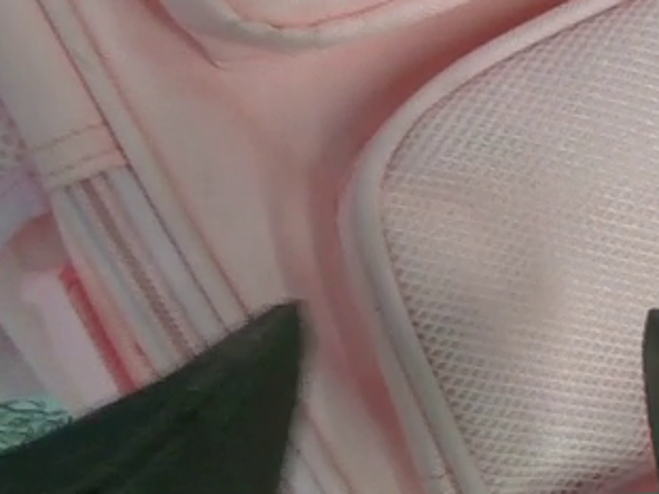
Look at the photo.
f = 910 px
Distance between the spot at pixel (598,454) and the spot at pixel (649,179) please
[centimetres] Roughly is fine. Write numbers in words.
five centimetres
What's the range from the camera to the spot at pixel (280,276)? [centimetres] Roughly is fine. Write numbers in words.
sixteen centimetres
which is nearer, the spot at pixel (649,179) or the spot at pixel (212,433)
the spot at pixel (212,433)
What's the range from the camera to the spot at pixel (535,15)? [centimetres] Roughly is fine. Write numbers in words.
fifteen centimetres
Next, the distance between the spot at pixel (494,416) and the spot at pixel (212,433). [centimetres] Roughly is fine. Write numbers in words.
seven centimetres
How far apart, point to point, are the spot at pixel (579,469) and the spot at pixel (535,15)? [centimetres] Roughly is fine. Write numbers in words.
eight centimetres
